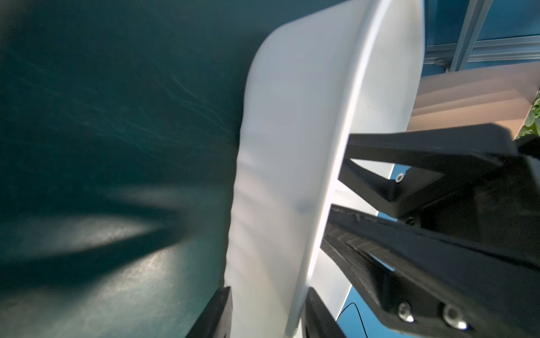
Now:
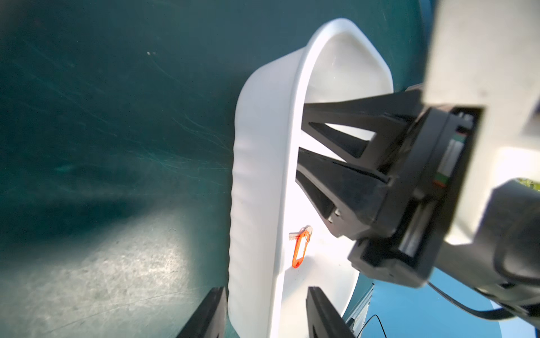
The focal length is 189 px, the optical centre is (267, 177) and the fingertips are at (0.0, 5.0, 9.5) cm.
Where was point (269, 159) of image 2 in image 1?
[298, 152]
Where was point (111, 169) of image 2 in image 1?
[52, 150]
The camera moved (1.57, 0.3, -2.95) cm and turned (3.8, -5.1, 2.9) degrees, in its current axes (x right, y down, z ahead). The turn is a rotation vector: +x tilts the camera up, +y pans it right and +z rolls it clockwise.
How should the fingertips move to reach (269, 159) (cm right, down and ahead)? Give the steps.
In image 1: (298, 152)
Lens distortion: small
Without the rotation = (298, 152) rotated by (-3.8, 5.1, -2.9) degrees = (314, 162)
Disparity in x = 314 − 269 = 45 px
Pixels from centre = 314 − 267 = 47 px
Depth = (focal length × move right − pixels from centre × move ahead) / disparity = (189 × 1.57 − 47 × (-2.95)) / 45 = (296.73 − (-138.65)) / 45 = 435.38 / 45 = 9.7 cm
Right of the camera = (x − centre x) × depth / focal length = (269 − 267) × 9.7 / 189 = 0.1 cm
Down from the camera = (y − centre y) × depth / focal length = (159 − 177) × 9.7 / 189 = -0.9 cm
From the fingertips = (right, down, depth) − fingertips = (0.1, -0.9, 9.7) − (0.0, 5.0, 9.5) = (0.1, -5.9, 0.2) cm
Between the fingers? no
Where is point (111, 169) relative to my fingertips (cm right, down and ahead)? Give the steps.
In image 1: (52, 150)
Lens distortion: small
Without the rotation = (52, 150) rotated by (-3.8, 5.1, -2.9) degrees = (87, 174)
Disparity in x = 87 − 111 = -24 px
Pixels from centre = 87 − 267 = -180 px
Depth = (focal length × move right − pixels from centre × move ahead) / disparity = (189 × 1.57 − (-180) × (-2.95)) / (-24) = (296.73 − 531) / (-24) = -234.27 / (-24) = 9.8 cm
Right of the camera = (x − centre x) × depth / focal length = (111 − 267) × 9.8 / 189 = -8.1 cm
Down from the camera = (y − centre y) × depth / focal length = (169 − 177) × 9.8 / 189 = -0.4 cm
From the fingertips = (right, down, depth) − fingertips = (-8.1, -0.4, 9.8) − (0.0, 5.0, 9.5) = (-8.1, -5.4, 0.3) cm
Between the fingers? no
